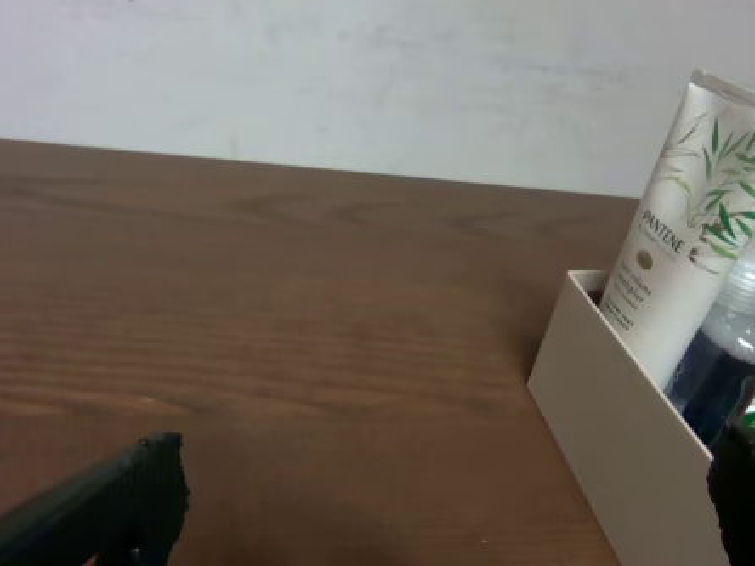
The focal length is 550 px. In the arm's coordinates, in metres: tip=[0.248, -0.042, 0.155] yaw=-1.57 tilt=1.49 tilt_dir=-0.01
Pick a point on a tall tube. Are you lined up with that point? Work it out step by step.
Tall tube: at (689, 209)
Spot straight below the gripper: below the picture
Gap right in the picture ≈ 0.117 m
Gap up in the picture ≈ 0.162 m
Picture right, in the arm's axes = (cos(yaw), sin(yaw)) = (cos(-1.57), sin(-1.57)) = (0.001, -1.000)
Picture up, in the arm's axes = (-sin(yaw), cos(yaw)) = (1.000, 0.001)
Move = gap right × picture right + gap up × picture up = 0.117 × (0.001, -1.000) + 0.162 × (1.000, 0.001) = (0.162, -0.117) m
New position = tip + move = (0.248, -0.042) + (0.162, -0.117) = (0.410, -0.159) m
Length of the move = √(0.162² + (-0.117)²) = 0.200 m
Lined up (within 0.02 m)? 0.200 ≥ 0.02, so no
